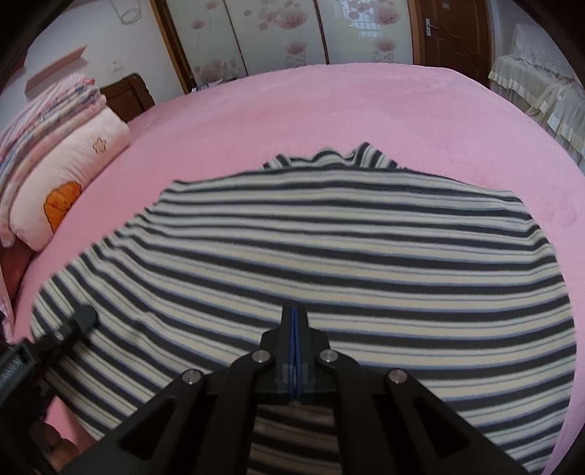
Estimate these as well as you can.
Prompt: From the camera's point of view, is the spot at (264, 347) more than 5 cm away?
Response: Yes

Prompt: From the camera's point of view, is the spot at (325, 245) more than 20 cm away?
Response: No

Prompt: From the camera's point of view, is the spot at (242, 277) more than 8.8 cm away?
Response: Yes

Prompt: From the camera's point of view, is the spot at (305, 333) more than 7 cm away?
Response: Yes

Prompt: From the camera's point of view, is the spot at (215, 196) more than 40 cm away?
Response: No

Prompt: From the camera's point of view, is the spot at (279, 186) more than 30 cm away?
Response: No

